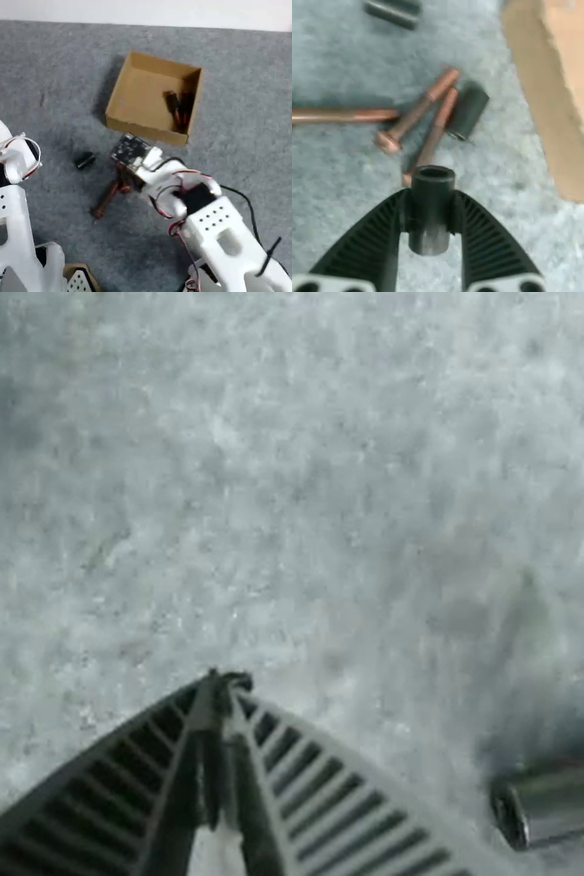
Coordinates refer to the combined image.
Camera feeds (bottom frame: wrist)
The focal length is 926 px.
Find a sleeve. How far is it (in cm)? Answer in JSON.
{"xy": [574, 798], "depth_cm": 20.3}
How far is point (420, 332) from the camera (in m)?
0.227
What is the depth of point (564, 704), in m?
0.216
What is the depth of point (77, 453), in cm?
21.3
